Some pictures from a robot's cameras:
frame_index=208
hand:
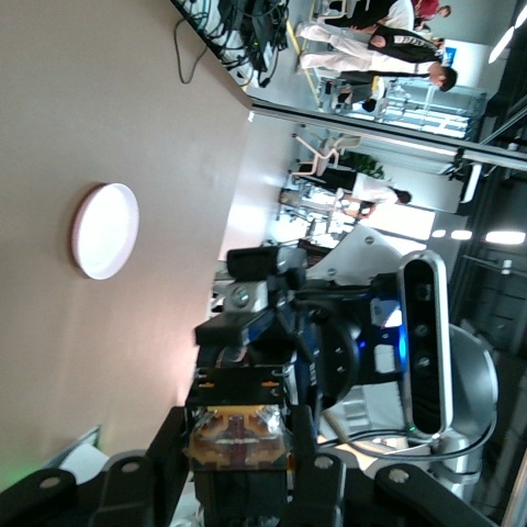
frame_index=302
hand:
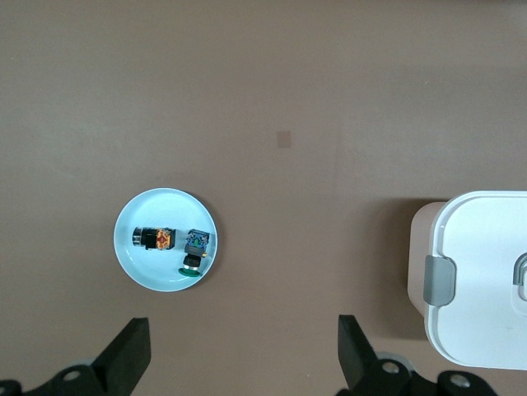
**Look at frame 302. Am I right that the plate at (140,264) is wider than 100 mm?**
yes

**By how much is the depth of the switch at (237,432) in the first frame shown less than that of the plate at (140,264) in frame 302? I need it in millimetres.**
447 mm

